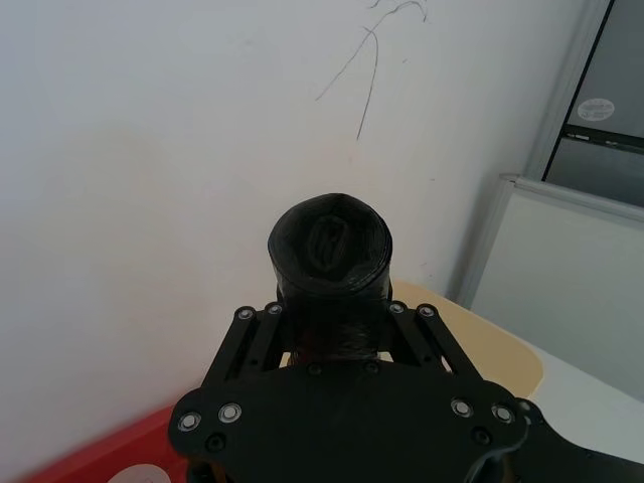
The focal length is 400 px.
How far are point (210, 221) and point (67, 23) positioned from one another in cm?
16.9

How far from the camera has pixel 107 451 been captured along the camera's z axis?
32.8cm

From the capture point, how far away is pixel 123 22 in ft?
0.76

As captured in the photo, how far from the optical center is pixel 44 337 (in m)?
0.27

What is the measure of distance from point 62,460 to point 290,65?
37.2 cm

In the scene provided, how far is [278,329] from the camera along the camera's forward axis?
0.16 m

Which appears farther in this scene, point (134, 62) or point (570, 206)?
point (570, 206)

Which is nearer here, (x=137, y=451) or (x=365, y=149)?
(x=137, y=451)

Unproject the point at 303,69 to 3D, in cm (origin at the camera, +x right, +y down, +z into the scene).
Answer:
(-1.5, -14.9, 34.1)

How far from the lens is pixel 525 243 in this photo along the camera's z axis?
2.326 ft

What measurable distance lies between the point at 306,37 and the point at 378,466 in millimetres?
325

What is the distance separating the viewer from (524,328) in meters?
0.74

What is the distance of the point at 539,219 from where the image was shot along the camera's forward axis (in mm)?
688

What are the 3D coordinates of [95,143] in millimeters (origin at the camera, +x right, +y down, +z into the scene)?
(-143, -63, 248)

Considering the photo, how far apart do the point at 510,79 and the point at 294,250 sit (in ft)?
2.10

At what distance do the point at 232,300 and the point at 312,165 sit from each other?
159 millimetres

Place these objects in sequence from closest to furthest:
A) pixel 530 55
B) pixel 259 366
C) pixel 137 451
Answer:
pixel 259 366
pixel 137 451
pixel 530 55

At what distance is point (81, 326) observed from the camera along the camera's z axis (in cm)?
28.8

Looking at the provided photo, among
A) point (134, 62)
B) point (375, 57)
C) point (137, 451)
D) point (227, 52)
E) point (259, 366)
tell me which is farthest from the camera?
point (375, 57)

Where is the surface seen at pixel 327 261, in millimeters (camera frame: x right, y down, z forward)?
(2, 7, 145)

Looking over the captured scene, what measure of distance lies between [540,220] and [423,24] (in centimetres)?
42.6

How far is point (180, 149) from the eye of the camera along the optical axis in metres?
0.29

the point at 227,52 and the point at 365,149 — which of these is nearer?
the point at 227,52
